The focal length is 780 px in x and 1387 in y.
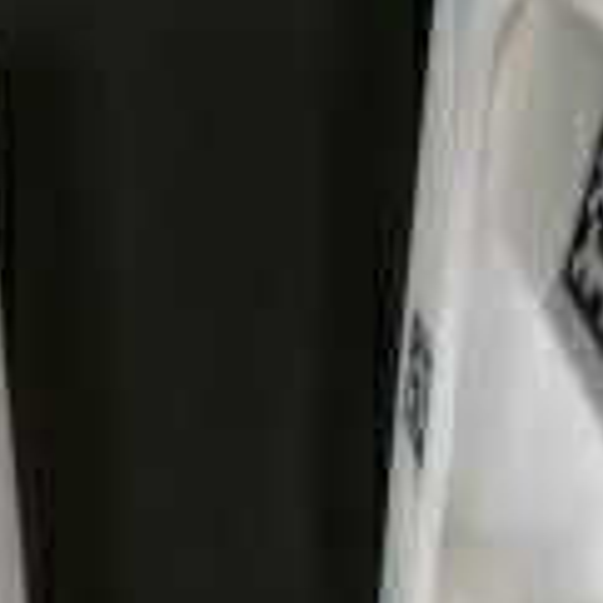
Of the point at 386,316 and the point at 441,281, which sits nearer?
the point at 441,281

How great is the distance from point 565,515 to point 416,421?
6.4 centimetres

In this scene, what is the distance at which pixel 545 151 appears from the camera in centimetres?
17.7

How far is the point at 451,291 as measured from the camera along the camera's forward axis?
0.692ft

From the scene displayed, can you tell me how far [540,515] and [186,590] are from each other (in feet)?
0.379

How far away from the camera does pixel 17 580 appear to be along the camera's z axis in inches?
9.15

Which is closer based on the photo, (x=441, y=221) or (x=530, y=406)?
(x=441, y=221)

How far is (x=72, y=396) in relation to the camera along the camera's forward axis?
229 millimetres

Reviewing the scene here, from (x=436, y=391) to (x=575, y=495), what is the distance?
6.9 centimetres

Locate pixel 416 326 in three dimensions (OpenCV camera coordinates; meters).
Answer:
(0.033, 0.004, 0.229)

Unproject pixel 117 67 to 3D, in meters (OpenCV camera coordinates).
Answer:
(-0.049, -0.035, 0.210)

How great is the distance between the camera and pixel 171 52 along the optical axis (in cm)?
21.1

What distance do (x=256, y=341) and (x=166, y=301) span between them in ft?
0.089

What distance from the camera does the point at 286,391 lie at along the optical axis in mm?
237

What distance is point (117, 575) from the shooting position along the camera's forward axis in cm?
24.4

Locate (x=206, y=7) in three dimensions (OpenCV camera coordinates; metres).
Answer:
(-0.025, -0.044, 0.209)

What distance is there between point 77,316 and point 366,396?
87mm

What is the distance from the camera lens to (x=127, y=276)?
0.223 meters

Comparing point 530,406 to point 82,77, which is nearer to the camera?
point 82,77

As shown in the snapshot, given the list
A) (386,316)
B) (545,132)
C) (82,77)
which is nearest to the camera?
(545,132)

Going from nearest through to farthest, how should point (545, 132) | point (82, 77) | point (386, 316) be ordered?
point (545, 132) → point (82, 77) → point (386, 316)

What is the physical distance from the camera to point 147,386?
0.759ft

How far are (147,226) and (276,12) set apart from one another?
0.049 metres
